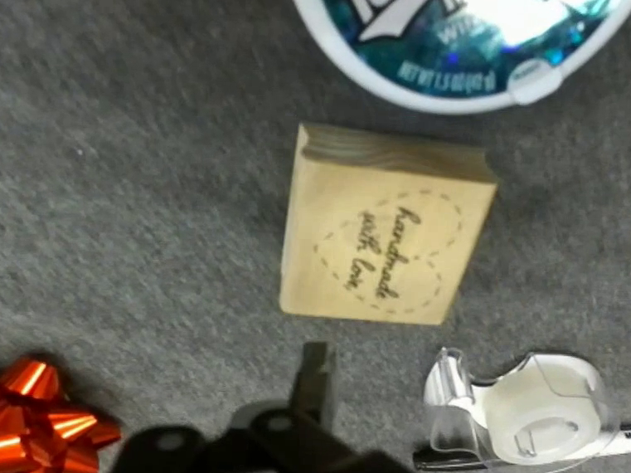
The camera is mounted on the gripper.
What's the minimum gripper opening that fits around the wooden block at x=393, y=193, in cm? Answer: Best guess: 5.1cm.
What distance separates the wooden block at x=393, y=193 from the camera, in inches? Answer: The depth is 6.1in.
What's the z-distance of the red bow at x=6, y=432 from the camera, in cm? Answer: Approximately 20.8cm.
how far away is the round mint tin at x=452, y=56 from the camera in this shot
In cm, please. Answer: The depth is 13.8cm.
